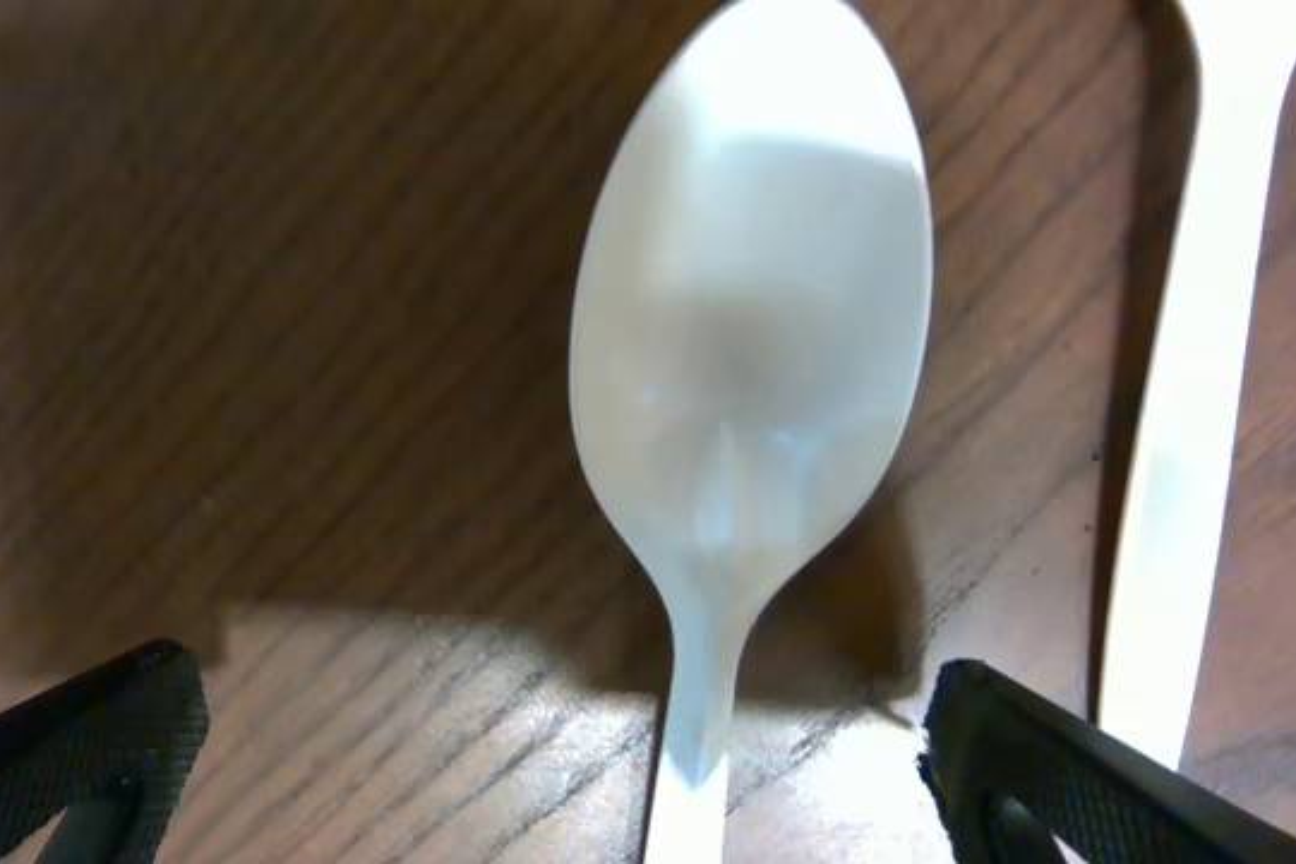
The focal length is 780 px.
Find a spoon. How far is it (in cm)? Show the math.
Position in the image: (750, 315)
Endpoints: (575, 418), (896, 441)
Span in the image = sqrt((896 - 575)^2 + (441 - 418)^2) = 322 px
True span: about 3.7 cm
Depth = focal length * true span / span in the image = 780 * 3.7 / 322 = 9.0 cm
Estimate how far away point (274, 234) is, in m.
0.092
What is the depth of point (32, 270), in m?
0.094
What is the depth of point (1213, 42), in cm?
8.4
